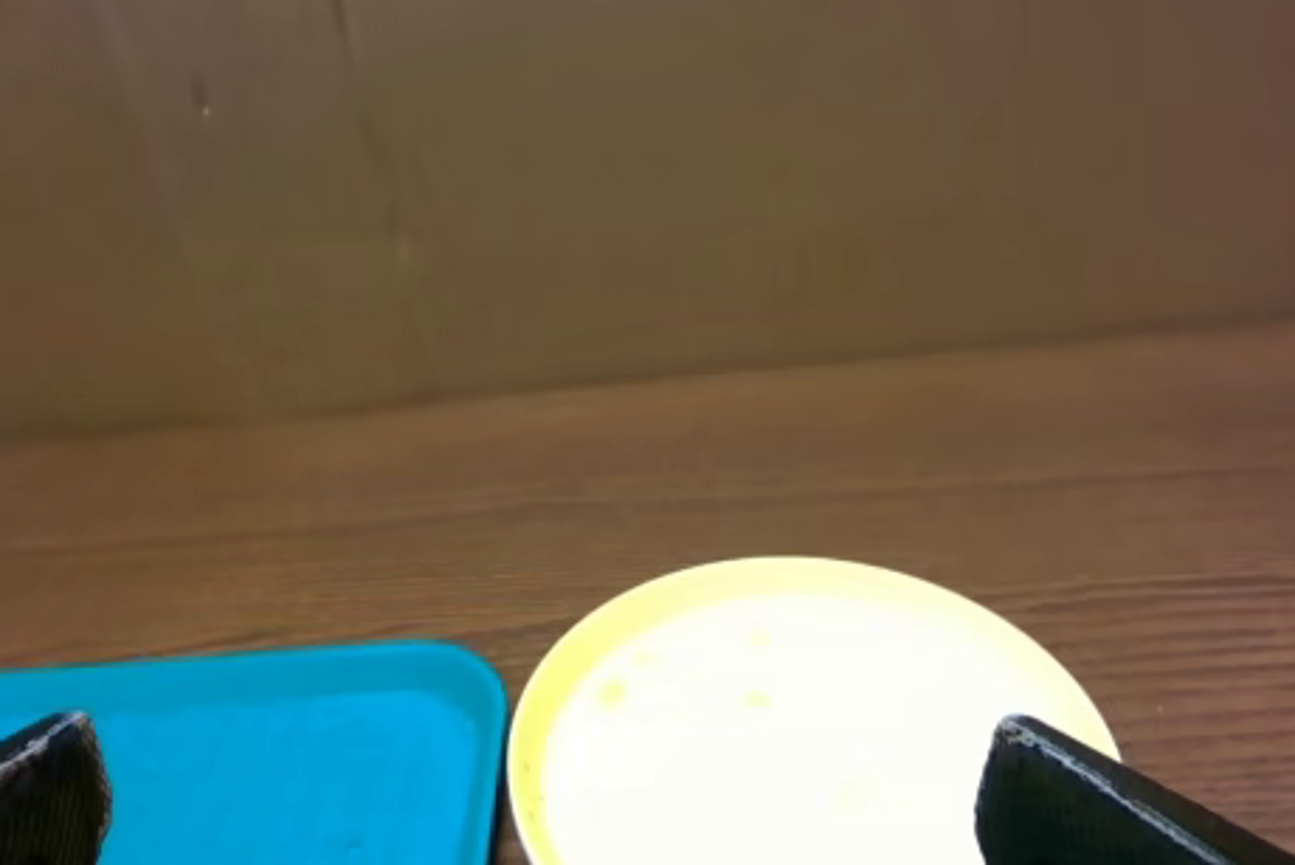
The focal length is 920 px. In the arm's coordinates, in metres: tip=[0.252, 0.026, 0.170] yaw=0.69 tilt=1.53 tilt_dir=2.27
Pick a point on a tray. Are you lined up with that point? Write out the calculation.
Tray: pixel (305, 759)
Where the gripper would land, going straight down: below the picture
Error right in the picture ≈ -0.122 m
Error up in the picture ≈ 0.188 m
Picture right, in the arm's axes = (cos(yaw), sin(yaw)) = (cos(0.69), sin(0.69)) = (0.771, 0.637)
Picture up, in the arm's axes = (-sin(yaw), cos(yaw)) = (-0.637, 0.771)
Move = error right × picture right + error up × picture up = -0.122 × (0.771, 0.637) + 0.188 × (-0.637, 0.771) = (-0.214, 0.067) m
Target = tip + move = (0.252, 0.026) + (-0.214, 0.067) = (0.038, 0.093) m
Length of the move = √((-0.214)² + 0.067²) = 0.224 m
Lined up (within 0.02 m)? 0.224 ≥ 0.02, so no
